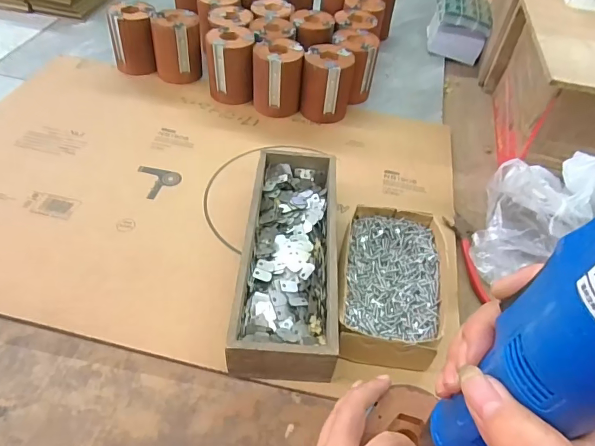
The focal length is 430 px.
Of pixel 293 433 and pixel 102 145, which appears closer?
pixel 293 433

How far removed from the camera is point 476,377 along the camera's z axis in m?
0.157

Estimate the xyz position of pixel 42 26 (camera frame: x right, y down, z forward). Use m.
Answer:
(-0.507, -0.390, 0.855)

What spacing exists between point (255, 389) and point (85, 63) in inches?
26.50

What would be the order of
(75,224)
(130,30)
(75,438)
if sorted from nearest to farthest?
1. (75,438)
2. (75,224)
3. (130,30)

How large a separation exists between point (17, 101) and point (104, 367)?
502mm

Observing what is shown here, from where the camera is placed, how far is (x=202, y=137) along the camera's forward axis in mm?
662

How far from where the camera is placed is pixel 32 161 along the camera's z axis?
597mm

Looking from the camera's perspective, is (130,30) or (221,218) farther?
(130,30)

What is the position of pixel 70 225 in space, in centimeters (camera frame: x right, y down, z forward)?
(-28.1, 0.3, 52.9)

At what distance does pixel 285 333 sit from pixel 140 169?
0.333 metres

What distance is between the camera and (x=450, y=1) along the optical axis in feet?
2.821

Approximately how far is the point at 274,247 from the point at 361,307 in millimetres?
121

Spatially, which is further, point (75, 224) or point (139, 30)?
point (139, 30)

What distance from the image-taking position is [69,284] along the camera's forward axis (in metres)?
0.475

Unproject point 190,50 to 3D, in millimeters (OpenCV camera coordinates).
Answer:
(-181, -292, 725)

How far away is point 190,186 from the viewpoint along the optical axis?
0.592m

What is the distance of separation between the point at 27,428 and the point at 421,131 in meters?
0.647

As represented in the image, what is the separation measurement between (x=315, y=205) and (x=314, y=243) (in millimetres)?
60

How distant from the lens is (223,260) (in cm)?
50.3

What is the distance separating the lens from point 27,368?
422mm

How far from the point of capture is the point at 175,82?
2.448ft

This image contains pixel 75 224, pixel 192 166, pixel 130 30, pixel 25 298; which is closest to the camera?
pixel 25 298
